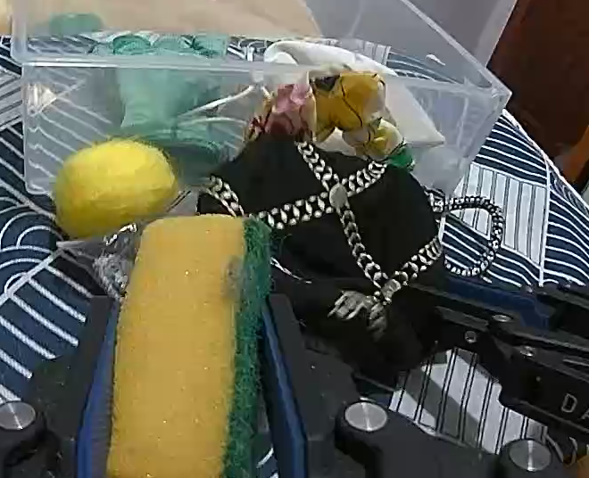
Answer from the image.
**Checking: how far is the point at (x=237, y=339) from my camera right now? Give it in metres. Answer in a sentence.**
The z-distance from the camera to the point at (x=237, y=339) is 0.106 metres.

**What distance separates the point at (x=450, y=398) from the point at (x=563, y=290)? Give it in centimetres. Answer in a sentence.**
A straight line from the point at (x=450, y=398) to the point at (x=563, y=290) would be 6.7 centimetres long.

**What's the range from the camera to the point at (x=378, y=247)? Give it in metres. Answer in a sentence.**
The point at (x=378, y=247) lies at roughly 0.213 metres from the camera.

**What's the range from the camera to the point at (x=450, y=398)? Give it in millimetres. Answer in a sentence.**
The distance from the camera to the point at (x=450, y=398) is 221 millimetres.

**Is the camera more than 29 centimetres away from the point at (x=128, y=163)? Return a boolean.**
False

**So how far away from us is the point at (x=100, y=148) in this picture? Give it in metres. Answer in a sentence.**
The distance from the camera to the point at (x=100, y=148) is 0.197 metres.

